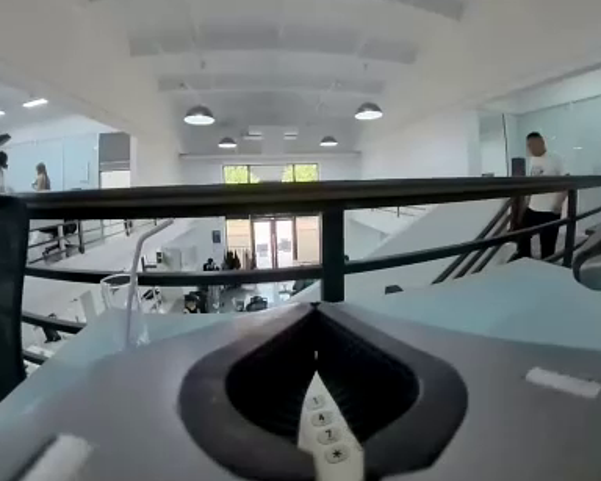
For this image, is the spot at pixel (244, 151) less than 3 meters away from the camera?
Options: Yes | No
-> No
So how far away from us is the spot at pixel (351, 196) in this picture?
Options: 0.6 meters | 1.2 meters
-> 0.6 meters
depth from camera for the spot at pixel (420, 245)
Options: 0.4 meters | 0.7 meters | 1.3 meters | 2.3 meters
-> 2.3 meters
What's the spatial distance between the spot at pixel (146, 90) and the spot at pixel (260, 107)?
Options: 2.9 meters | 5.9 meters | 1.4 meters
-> 2.9 meters
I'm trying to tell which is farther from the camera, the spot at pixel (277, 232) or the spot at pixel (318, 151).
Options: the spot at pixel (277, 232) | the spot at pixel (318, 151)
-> the spot at pixel (277, 232)
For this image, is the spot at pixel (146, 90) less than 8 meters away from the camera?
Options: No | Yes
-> Yes
